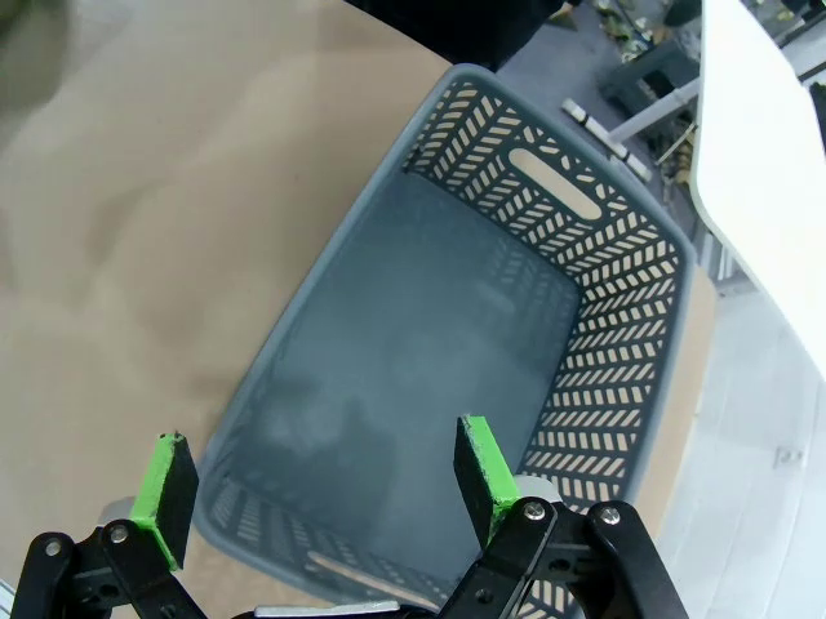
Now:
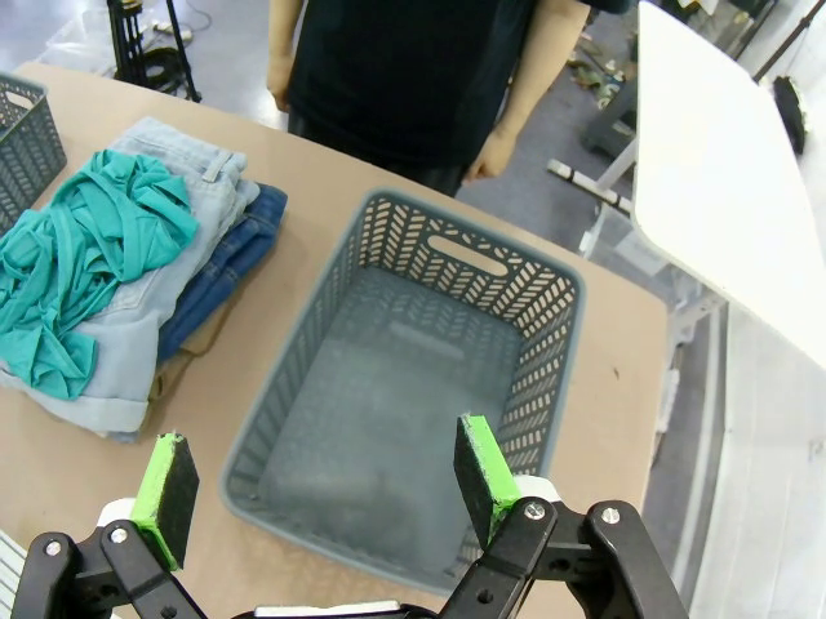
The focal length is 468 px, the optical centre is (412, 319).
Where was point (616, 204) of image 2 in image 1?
[624, 159]
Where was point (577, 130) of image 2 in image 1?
[596, 77]
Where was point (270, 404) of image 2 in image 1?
[273, 359]
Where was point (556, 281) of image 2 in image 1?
[657, 244]
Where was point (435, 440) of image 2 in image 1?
[469, 414]
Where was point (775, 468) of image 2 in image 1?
[736, 465]
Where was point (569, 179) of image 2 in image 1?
[582, 123]
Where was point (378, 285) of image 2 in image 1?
[421, 198]
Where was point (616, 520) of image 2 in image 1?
on the gripper
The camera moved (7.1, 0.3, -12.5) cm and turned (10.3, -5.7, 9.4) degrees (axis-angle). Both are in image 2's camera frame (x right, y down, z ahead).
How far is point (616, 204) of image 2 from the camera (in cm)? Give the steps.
Match in image 1: (624, 159)
Lens distortion: too large to triangulate
Depth: about 188.5 cm
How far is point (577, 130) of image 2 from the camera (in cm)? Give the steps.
Match in image 1: (596, 77)
Lens distortion: too large to triangulate
Depth: about 209.0 cm
